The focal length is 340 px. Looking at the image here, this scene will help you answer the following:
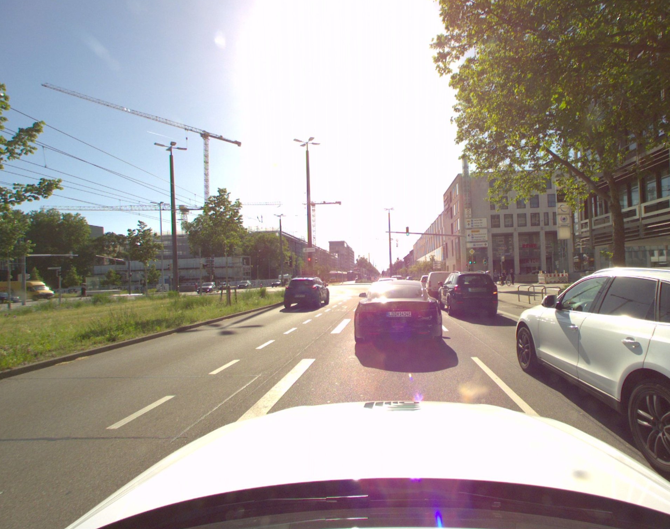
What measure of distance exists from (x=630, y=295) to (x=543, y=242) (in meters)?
68.0

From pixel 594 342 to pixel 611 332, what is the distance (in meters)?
0.28

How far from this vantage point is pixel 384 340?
6.81m

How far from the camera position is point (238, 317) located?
14.0 meters

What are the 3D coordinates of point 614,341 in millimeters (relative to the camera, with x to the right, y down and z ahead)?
(2609, 711, 2789)

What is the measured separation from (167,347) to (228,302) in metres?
9.81

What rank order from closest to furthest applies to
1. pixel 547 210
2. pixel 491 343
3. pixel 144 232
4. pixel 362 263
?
1. pixel 491 343
2. pixel 144 232
3. pixel 547 210
4. pixel 362 263

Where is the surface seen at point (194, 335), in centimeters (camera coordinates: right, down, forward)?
(-374, 193, 996)

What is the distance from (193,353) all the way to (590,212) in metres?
27.6

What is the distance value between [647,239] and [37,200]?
29.4 metres

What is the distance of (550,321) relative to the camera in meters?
4.14

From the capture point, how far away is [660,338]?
7.55 ft

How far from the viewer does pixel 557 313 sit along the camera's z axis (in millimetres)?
4007

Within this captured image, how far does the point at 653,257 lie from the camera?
58010mm

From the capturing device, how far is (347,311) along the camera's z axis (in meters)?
15.1

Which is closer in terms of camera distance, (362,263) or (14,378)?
(14,378)

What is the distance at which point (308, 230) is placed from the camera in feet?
109

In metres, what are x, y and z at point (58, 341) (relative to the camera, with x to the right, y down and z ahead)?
(-5.73, 1.62, 8.13)

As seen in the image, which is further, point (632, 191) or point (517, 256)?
point (517, 256)

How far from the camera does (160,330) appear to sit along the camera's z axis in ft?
34.1

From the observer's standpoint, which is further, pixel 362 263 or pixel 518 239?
pixel 362 263

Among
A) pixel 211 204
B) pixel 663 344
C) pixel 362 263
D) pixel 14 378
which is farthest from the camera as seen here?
pixel 362 263

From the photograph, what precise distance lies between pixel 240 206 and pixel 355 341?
12801mm
